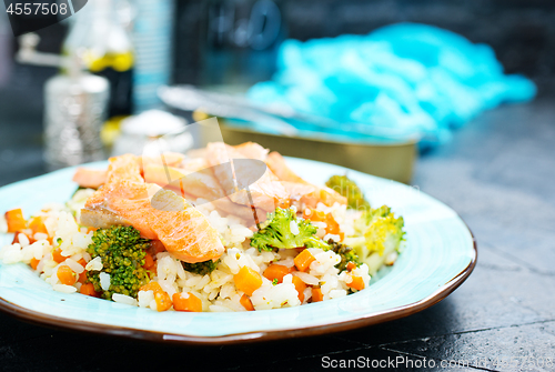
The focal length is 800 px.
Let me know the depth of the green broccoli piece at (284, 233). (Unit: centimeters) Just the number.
41.5
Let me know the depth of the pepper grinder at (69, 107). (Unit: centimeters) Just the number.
70.4
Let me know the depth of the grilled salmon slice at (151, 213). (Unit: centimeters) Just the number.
40.5
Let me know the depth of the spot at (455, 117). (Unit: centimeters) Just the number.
89.7
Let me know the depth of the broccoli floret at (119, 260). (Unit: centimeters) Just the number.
39.6
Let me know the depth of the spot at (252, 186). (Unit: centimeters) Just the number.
43.0
